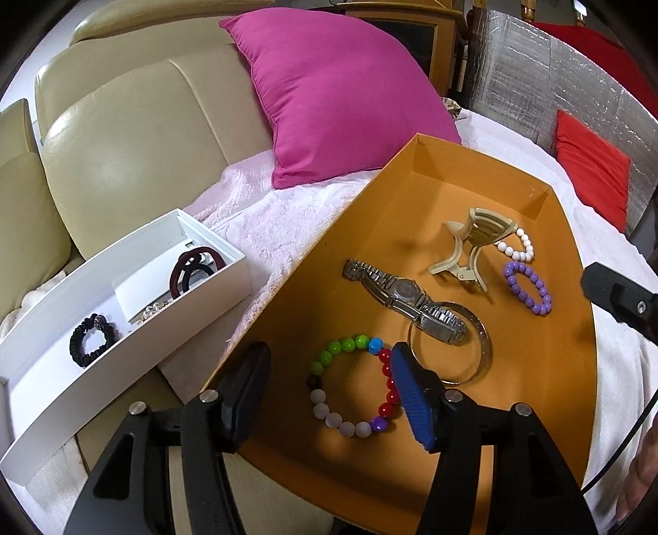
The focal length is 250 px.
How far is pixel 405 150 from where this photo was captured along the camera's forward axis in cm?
23.9

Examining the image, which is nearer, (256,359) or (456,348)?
(256,359)

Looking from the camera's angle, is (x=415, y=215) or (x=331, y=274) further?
(x=415, y=215)

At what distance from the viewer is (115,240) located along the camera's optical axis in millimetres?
225

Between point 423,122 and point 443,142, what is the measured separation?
0.267 feet

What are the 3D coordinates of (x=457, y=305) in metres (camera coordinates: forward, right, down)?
(0.172, 0.097, 0.018)

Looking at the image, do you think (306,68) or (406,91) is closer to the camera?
(306,68)

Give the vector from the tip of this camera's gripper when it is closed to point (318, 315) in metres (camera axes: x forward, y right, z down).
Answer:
(0.042, -0.006, -0.011)

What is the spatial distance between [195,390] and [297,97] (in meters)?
0.321

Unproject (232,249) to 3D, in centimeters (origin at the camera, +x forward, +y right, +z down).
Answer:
(18.4, -7.3, -2.5)

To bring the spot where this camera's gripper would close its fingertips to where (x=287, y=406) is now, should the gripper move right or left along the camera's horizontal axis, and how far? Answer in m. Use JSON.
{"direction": "left", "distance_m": 0.024}

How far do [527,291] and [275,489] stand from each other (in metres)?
0.266

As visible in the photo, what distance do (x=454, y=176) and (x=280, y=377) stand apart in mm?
315

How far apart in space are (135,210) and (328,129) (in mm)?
252

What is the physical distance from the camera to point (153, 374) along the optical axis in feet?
0.555

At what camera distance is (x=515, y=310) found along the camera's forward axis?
16.8 cm

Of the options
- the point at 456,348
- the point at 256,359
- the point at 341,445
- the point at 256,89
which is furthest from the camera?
the point at 256,89

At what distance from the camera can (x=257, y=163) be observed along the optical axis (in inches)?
11.98

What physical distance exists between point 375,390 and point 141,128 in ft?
1.228

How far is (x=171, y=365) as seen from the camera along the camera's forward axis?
0.563 feet

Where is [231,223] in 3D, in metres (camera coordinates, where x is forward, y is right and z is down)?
(0.252, -0.104, -0.063)

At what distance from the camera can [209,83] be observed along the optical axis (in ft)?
0.802

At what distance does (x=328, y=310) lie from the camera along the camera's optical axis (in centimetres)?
17.7

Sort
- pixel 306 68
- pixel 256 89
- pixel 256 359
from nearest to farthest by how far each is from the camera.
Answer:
pixel 256 359 < pixel 306 68 < pixel 256 89

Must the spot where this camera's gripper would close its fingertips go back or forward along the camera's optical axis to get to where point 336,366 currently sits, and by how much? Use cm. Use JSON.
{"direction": "forward", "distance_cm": 2.0}

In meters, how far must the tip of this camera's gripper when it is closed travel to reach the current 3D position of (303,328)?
0.035

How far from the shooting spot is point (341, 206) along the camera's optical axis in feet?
0.873
